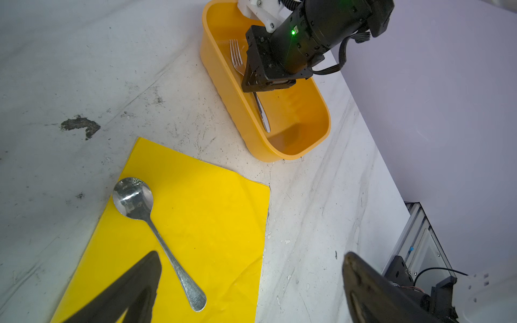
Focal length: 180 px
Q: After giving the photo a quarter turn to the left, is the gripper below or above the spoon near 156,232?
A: above
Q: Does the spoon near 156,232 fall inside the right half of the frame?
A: no
